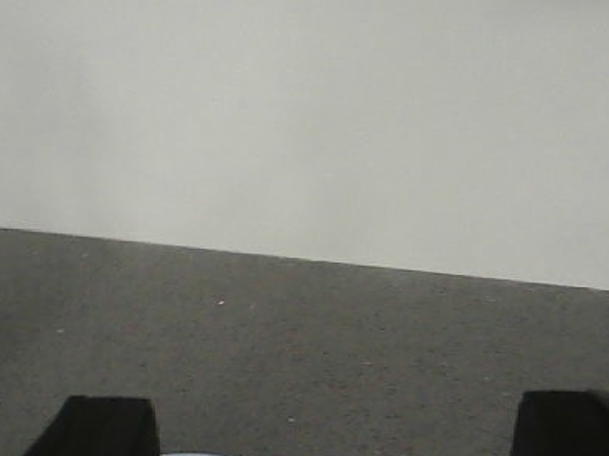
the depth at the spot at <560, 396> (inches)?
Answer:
4.2 in
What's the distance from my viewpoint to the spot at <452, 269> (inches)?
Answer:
27.4 in
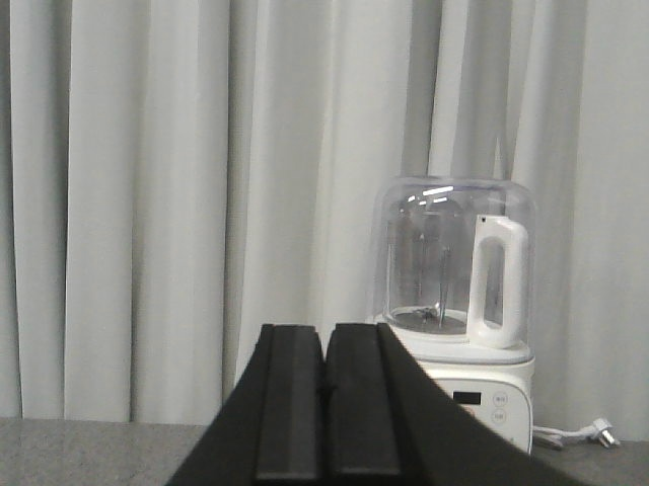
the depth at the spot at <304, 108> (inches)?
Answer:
29.0 in
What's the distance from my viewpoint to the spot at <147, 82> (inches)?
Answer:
28.6 in
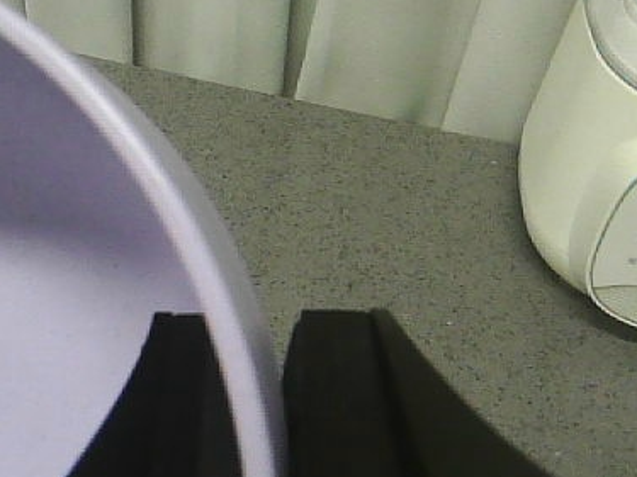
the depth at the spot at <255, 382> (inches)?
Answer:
3.4 in
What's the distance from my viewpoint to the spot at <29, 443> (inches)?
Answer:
6.0 in
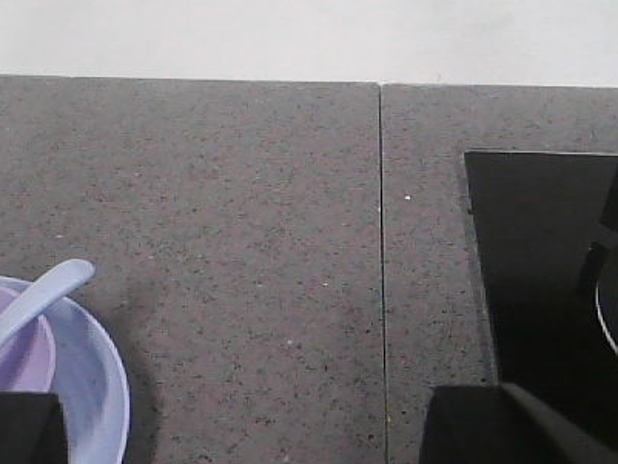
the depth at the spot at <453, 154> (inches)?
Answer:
23.1 in
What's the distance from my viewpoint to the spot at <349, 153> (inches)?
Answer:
23.1 in
